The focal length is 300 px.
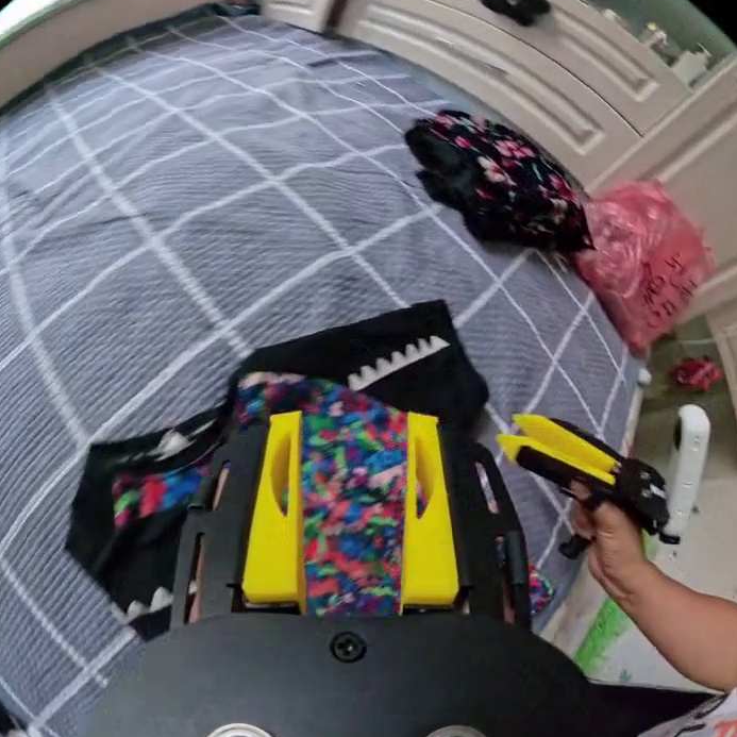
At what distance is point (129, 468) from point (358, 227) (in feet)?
1.188

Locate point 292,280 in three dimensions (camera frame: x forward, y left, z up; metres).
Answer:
(0.307, 0.078, 0.095)

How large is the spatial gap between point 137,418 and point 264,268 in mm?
196

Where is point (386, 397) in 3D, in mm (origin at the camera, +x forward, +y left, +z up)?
(293, -18, -28)

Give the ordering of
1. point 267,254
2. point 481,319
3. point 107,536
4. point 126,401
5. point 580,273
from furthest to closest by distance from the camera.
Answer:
point 580,273 → point 481,319 → point 267,254 → point 126,401 → point 107,536

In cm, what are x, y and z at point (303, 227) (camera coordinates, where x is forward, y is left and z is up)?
(33.7, 7.5, 17.1)

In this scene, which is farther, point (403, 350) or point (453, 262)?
point (453, 262)

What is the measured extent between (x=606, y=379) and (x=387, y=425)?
474 millimetres

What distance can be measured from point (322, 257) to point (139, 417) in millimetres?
250

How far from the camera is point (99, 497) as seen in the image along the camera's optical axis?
165 mm

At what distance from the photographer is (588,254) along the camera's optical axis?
506mm

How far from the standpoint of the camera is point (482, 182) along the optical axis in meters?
0.422

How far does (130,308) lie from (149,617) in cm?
28.4

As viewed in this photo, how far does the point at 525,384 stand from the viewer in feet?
1.223

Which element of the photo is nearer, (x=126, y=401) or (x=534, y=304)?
(x=126, y=401)

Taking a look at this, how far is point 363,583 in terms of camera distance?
0.728ft

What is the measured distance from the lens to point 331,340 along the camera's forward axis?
0.284m

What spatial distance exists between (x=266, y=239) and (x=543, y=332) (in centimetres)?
41.1

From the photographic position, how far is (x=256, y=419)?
231 mm

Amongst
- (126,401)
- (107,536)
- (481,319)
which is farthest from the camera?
(481,319)

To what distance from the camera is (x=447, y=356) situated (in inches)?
12.91

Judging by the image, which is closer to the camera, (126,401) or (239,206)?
(126,401)

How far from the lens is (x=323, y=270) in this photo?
1.057 feet
